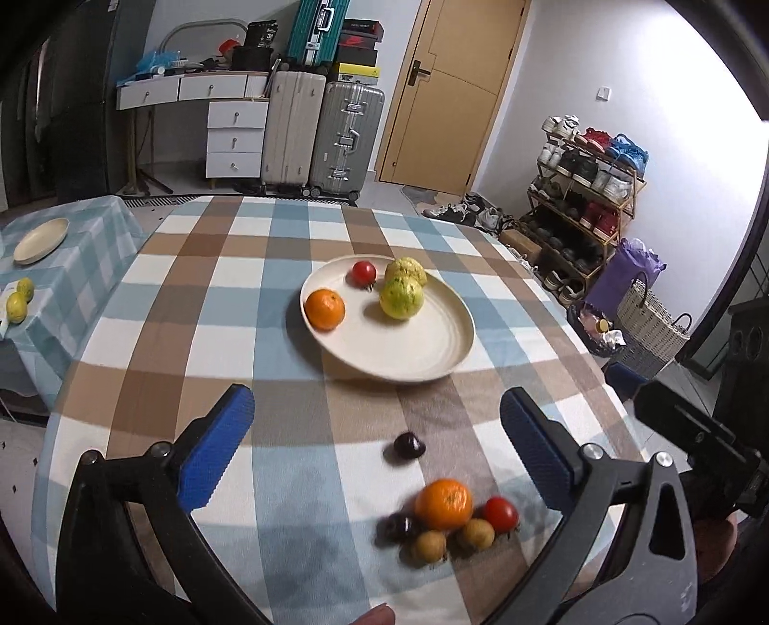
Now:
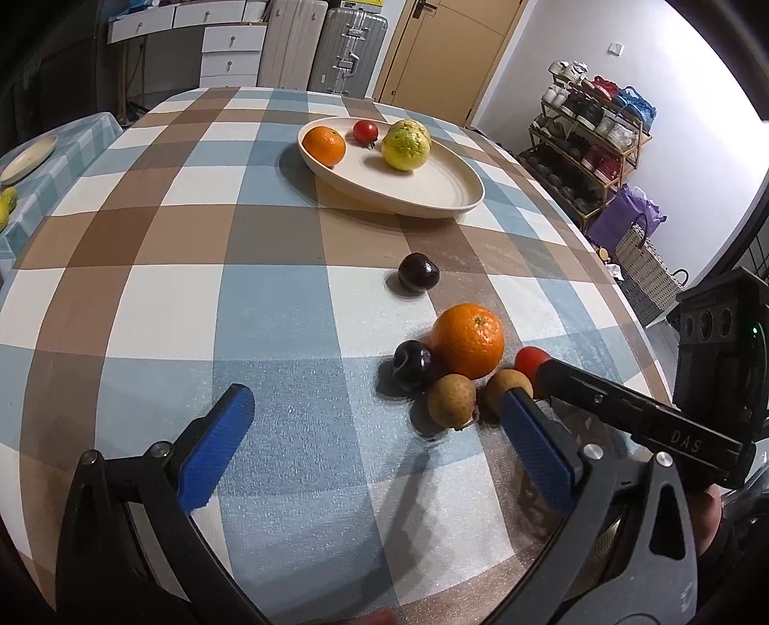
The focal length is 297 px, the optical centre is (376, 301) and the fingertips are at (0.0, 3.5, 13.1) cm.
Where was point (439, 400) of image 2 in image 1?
[417, 551]
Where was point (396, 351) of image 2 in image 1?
[388, 517]
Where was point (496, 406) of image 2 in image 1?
[464, 546]
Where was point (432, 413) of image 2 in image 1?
[414, 557]
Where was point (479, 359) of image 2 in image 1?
[450, 521]
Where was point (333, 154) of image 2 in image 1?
[333, 319]
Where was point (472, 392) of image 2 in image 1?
[442, 544]
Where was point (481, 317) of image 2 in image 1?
[453, 494]
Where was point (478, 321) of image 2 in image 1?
[449, 498]
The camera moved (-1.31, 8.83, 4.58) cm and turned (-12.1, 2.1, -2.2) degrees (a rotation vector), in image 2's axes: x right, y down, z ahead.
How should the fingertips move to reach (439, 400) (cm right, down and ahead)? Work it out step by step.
Match in image 1: (417, 551)
Lens distortion: too large to triangulate
Depth ~ 13.1 cm
Right of the camera ~ 2.9 cm
Down from the camera ~ 4.7 cm
Offset = (right, down, depth) - fingertips = (2.9, 4.7, 13.1) - (0.0, 3.5, 13.1) = (2.9, 1.2, 0.0) cm
Is that point where the fingertips would close? maybe
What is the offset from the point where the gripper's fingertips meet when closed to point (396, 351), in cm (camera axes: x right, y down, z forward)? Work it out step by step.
Match in image 1: (388, 517)
Lens distortion: too large to triangulate
Depth ~ 14.8 cm
Right of the camera = (x - centre x) * depth / focal length = (396 - 376) * 14.8 / 297 = 1.0 cm
Down from the camera = (y - centre y) * depth / focal length = (351 - 301) * 14.8 / 297 = 2.5 cm
Offset = (right, down, depth) - fingertips = (1.0, 2.5, 14.8) - (0.0, 3.5, 13.1) = (1.0, -1.0, 1.7) cm
Is that point where the fingertips would close? no
